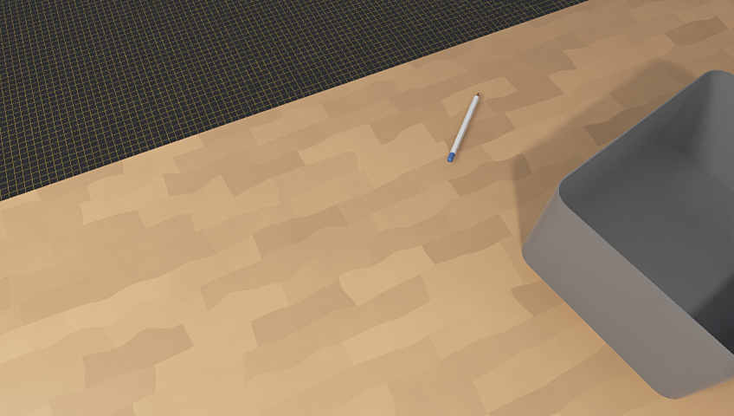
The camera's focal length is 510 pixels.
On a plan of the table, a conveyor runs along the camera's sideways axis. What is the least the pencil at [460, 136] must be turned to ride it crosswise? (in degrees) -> 23
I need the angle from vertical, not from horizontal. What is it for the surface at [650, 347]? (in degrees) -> 0
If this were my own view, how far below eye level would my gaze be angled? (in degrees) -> 59
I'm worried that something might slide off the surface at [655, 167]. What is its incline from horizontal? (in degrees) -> 0
